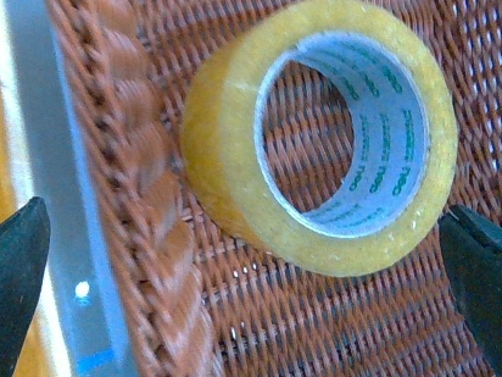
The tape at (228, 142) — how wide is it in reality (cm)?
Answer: 11.5 cm
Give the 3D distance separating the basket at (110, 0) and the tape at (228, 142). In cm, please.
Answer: 7.5 cm
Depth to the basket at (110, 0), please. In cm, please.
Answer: 19.5 cm
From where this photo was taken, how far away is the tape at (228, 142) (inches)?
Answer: 7.0 in
